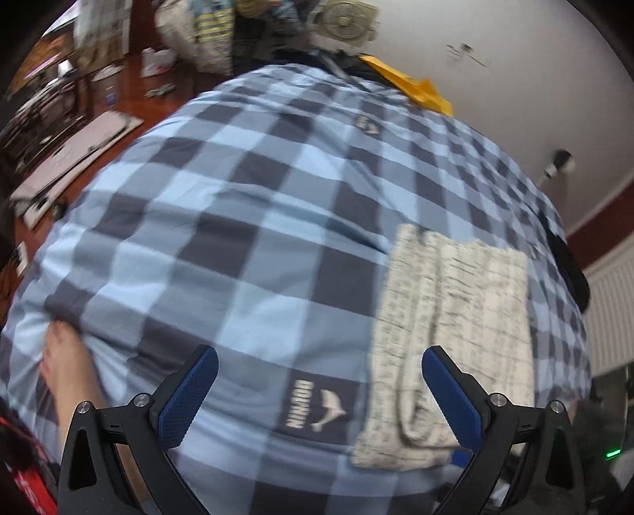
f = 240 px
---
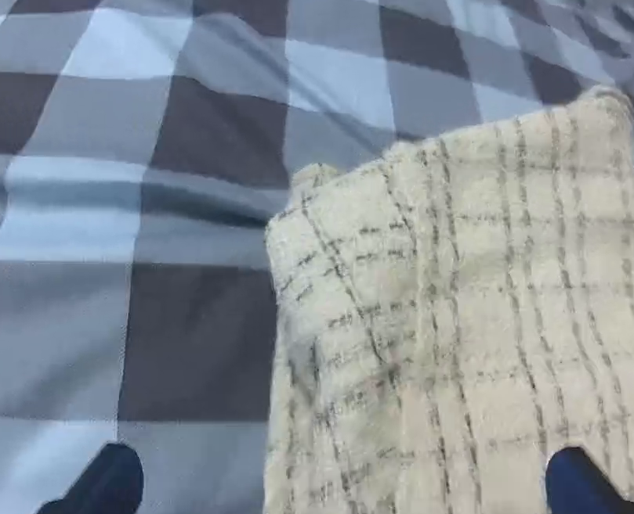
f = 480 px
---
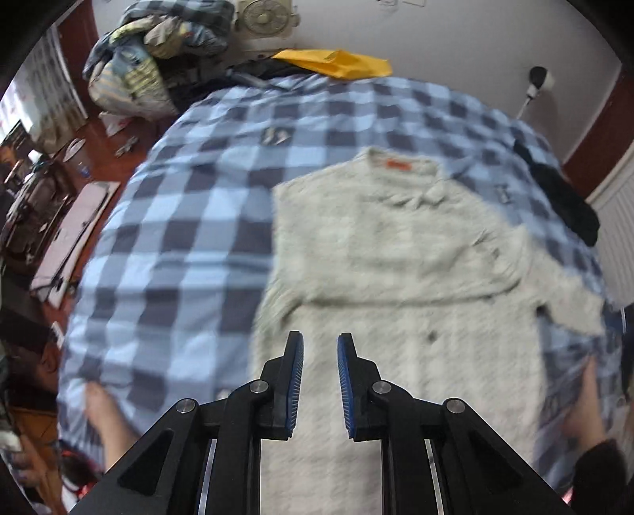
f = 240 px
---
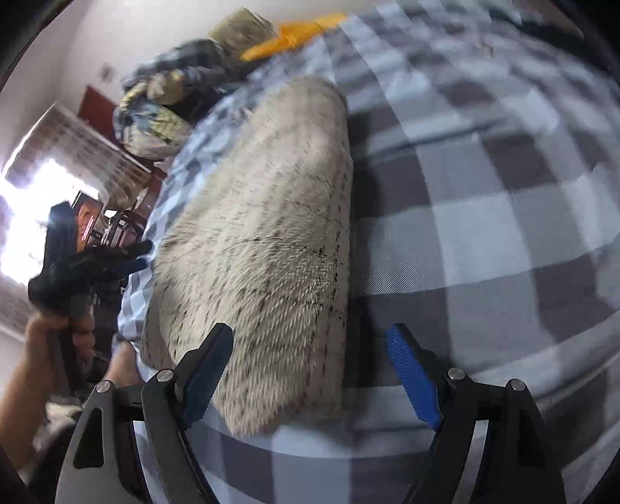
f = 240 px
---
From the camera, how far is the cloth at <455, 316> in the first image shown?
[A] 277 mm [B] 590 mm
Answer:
[A]
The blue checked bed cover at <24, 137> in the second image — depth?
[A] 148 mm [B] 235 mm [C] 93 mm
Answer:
[B]
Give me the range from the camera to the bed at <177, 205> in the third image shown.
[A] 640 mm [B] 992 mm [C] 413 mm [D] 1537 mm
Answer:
[C]
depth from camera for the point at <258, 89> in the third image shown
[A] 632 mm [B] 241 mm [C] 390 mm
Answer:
[A]
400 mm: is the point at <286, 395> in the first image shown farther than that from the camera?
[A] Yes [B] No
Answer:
[B]
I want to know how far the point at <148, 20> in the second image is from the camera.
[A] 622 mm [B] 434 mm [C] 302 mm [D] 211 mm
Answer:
[C]
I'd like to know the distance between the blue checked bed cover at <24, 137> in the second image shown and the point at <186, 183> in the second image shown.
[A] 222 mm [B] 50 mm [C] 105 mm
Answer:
[C]
